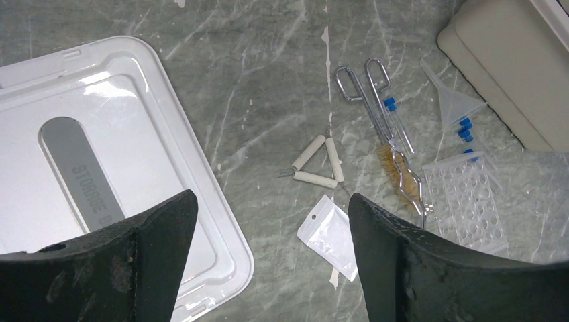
<question>Point column 476, row 151 or the lid at pixel column 168, row 134, farther from camera?</question>
<answer>point column 476, row 151</answer>
<question>Please tell me whether the rack at pixel column 469, row 201 or the triangle at pixel column 308, row 153 is farther from the camera.</question>
<answer>the rack</answer>
<question>In the actual world, point column 463, row 190 is how far from the triangle at pixel column 308, row 153?</question>
<answer>about 9.7 inches</answer>
<question>Tell me how far into the scene point column 185, row 188 sits, measured from the camera.</question>
<answer>about 11.6 inches</answer>
<question>What is the depth value of point column 481, row 31?</question>
<answer>about 14.1 inches</answer>
<question>Which sits further from the lens, point column 262, row 42 or point column 463, row 190?</question>
<answer>point column 463, row 190</answer>
<question>Point column 76, row 43 — depth?</question>
<answer>about 11.3 inches</answer>
